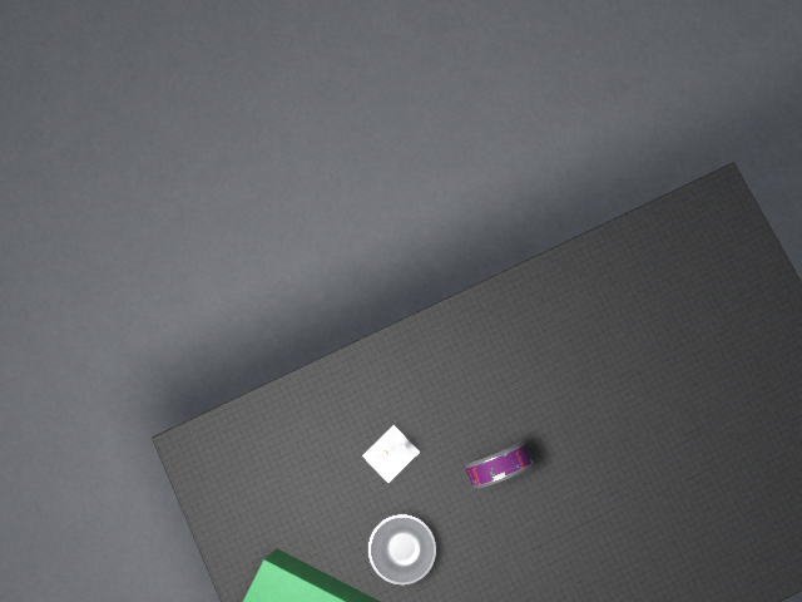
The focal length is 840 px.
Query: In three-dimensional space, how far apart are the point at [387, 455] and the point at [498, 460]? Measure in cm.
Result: 16cm
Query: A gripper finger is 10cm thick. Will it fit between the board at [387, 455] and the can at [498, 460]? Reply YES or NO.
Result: NO
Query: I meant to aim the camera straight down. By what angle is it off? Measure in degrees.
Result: 9°
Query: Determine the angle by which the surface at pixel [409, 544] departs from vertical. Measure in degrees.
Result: 90°
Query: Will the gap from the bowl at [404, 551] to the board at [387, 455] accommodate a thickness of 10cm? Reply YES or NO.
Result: NO
